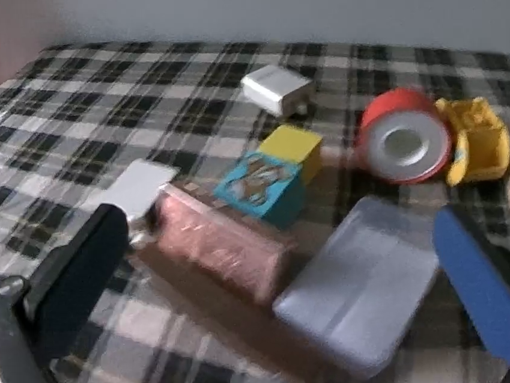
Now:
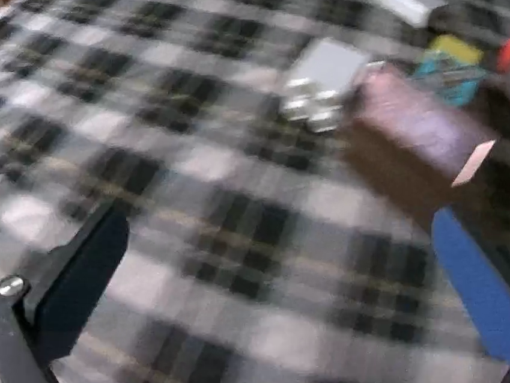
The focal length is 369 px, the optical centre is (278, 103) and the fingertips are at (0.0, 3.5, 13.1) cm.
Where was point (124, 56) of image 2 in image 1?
[8, 188]
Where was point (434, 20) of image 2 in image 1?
[295, 103]
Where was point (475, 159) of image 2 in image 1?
[268, 273]
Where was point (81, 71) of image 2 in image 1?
out of view
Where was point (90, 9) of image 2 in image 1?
out of view
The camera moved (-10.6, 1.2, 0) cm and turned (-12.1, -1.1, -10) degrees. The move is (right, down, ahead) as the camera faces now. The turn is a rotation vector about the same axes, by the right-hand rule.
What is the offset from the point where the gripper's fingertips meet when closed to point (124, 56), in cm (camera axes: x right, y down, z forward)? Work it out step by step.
Same point in image 1: (8, 188)
Lens distortion: too large to triangulate
Estimated depth ~ 23.4 cm
Right of the camera ~ -10.5 cm
Down from the camera ~ -3.2 cm
From the fingertips = (right, down, depth) - fingertips = (-10.5, -3.2, 23.4) - (0.0, 3.5, 13.1) = (-10.5, -6.7, 10.3) cm
Is that point where the fingertips would close? no
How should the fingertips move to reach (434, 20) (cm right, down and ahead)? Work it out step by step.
Same point in image 1: (295, 103)
Lens distortion: too large to triangulate
Estimated depth ~ 28.5 cm
Right of the camera ~ 13.1 cm
Down from the camera ~ -7.0 cm
From the fingertips = (right, down, depth) - fingertips = (13.1, -7.0, 28.5) - (0.0, 3.5, 13.1) = (13.1, -10.5, 15.4) cm
Is that point where the fingertips would close? no
